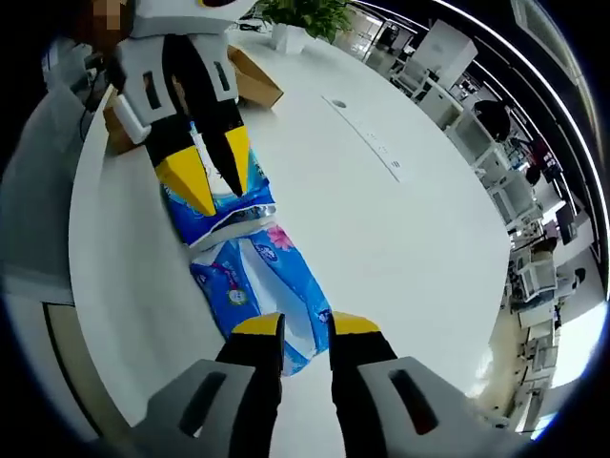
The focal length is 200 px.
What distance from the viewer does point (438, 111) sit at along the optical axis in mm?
2062

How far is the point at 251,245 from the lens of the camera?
162mm

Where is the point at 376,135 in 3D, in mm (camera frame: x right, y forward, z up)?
(164, 417, 212)

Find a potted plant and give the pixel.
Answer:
[305, 20]

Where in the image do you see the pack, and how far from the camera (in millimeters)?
(252,272), 157 millimeters

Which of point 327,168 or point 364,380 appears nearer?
point 364,380

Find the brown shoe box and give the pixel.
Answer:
(255,84)

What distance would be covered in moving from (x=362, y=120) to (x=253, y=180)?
0.361m

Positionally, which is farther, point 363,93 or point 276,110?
point 363,93

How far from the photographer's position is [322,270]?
9.18 inches

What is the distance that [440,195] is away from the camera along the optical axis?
0.401 meters

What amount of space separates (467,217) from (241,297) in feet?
1.840

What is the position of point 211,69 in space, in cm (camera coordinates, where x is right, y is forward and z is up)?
(-6.4, 9.3, 10.6)

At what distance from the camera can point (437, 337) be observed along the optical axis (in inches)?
9.24

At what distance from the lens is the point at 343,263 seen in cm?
24.6

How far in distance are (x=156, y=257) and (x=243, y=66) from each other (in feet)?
1.532

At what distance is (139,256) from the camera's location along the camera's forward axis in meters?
0.171

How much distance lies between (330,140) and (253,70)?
25.6cm

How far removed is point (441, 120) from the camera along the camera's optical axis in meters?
2.183

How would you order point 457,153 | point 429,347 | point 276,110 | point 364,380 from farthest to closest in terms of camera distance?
point 457,153
point 276,110
point 429,347
point 364,380
